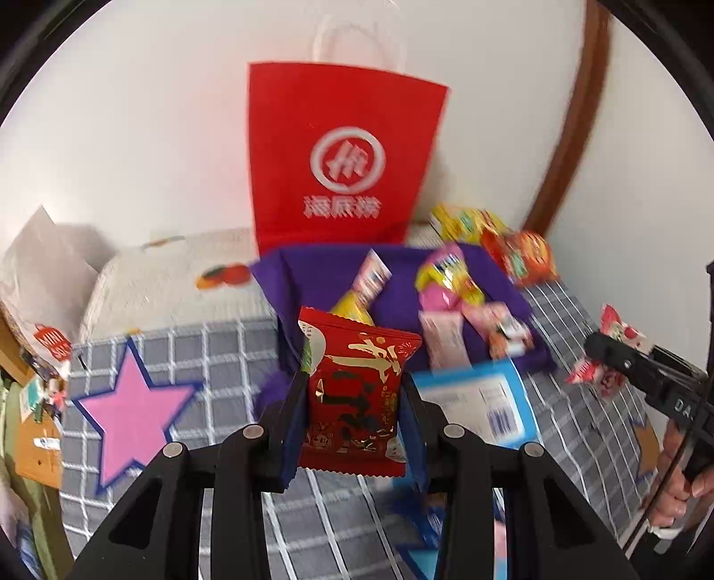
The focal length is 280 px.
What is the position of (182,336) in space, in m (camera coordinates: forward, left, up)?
(0.271, 0.194, -0.030)

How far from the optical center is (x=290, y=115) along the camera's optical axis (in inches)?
8.74

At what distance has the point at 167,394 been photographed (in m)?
0.227

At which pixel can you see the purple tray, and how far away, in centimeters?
(491, 277), 38.3 centimeters

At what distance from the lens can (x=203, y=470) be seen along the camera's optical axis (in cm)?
6.1

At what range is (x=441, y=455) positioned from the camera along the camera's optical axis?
0.227 ft

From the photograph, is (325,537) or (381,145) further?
(381,145)

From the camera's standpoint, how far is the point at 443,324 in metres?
0.313

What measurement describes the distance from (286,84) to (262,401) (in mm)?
300

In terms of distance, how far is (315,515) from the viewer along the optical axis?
183mm

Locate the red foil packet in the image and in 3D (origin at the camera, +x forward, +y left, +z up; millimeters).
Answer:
[352,393], at (103, 0, -32)

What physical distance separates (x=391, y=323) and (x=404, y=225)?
0.509ft

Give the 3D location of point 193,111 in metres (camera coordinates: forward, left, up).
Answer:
(0.258, 0.220, 0.276)

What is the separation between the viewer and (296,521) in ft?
0.579

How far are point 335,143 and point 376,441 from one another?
0.938 ft

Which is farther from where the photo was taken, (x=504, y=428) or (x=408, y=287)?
(x=408, y=287)

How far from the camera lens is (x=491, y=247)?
0.418 metres

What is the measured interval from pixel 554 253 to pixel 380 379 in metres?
0.758

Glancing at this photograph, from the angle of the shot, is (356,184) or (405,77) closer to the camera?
(405,77)
